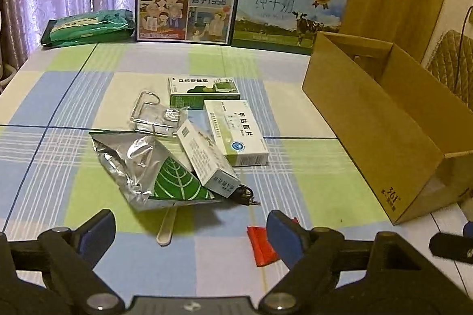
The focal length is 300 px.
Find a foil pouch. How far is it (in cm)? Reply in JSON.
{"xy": [145, 172], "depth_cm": 31.2}
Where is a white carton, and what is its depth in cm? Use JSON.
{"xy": [238, 137], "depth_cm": 41.6}
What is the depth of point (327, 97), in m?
0.491
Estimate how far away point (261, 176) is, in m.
0.398
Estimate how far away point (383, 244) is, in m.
0.079
